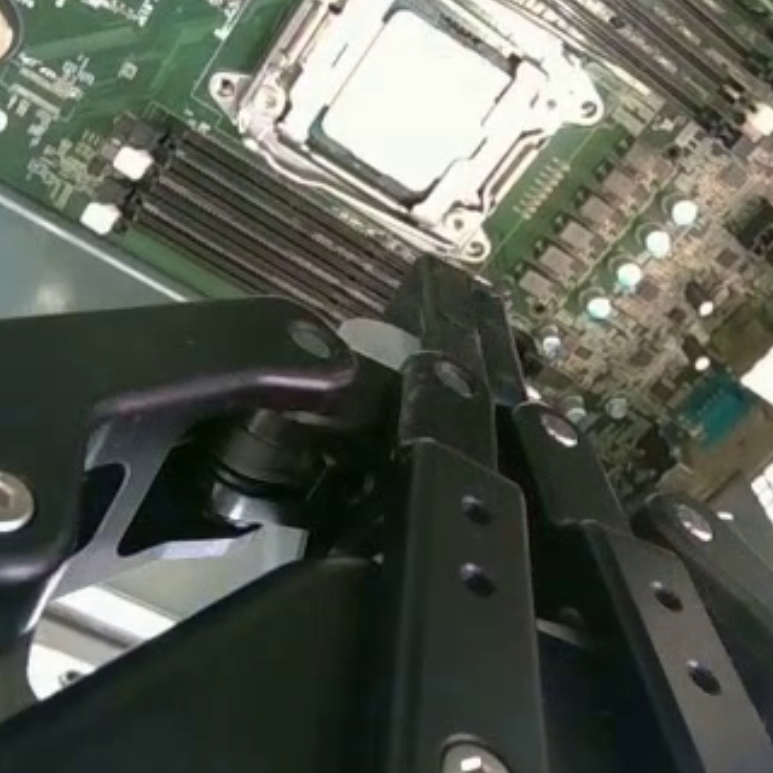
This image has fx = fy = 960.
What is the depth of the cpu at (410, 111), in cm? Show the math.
Actual span: about 4.5 cm
Edges: (372, 169), (458, 41)
Apparent span = sqrt((458 - 372)^2 + (169 - 41)^2) = 154 px
Depth = focal length * actual span / apparent span = 960 * 4.5 / 154 = 28.1 cm
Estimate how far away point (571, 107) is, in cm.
28.9
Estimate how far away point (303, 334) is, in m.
0.112
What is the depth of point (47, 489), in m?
0.074
